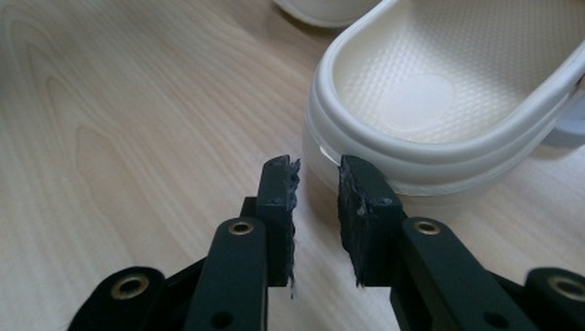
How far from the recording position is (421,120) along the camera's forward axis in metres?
0.146

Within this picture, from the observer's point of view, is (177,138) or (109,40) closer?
(177,138)

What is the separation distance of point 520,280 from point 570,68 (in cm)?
8.9

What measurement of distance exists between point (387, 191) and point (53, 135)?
0.669 ft

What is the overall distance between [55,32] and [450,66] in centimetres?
28.8

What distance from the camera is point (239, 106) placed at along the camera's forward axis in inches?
7.40

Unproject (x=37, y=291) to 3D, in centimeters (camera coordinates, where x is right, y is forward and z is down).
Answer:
(-11.8, 13.8, 5.9)

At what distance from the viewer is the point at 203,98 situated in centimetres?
19.3

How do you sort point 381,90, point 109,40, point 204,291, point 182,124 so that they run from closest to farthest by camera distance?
point 204,291
point 381,90
point 182,124
point 109,40

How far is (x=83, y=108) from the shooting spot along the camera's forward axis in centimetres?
19.4

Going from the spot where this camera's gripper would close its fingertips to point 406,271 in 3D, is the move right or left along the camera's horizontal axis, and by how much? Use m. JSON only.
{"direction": "right", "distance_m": 0.018}

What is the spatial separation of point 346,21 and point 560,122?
13.4cm

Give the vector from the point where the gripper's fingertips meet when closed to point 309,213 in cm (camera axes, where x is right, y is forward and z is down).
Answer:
(0.0, 3.8, 1.7)

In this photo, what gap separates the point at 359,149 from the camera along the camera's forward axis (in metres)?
0.101

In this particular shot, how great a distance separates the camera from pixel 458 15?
163 millimetres

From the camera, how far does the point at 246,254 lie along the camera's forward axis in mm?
63

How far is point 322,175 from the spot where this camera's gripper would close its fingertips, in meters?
0.029

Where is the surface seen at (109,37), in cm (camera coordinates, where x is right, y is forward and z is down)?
(-14.1, 23.0, -9.8)

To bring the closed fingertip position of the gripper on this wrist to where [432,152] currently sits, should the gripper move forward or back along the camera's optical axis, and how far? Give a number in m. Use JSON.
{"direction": "back", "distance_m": 0.019}

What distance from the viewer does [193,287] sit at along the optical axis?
6.7 centimetres

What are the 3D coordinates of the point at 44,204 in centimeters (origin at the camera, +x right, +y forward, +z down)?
(-13.3, 16.0, 2.1)

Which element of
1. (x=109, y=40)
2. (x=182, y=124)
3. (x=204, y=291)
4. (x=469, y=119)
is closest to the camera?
(x=204, y=291)

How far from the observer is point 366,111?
153mm

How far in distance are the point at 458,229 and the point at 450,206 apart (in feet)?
0.092

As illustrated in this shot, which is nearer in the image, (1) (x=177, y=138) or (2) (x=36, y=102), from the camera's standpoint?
(1) (x=177, y=138)

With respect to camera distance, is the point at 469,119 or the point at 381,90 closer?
the point at 469,119

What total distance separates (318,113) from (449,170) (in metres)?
0.053
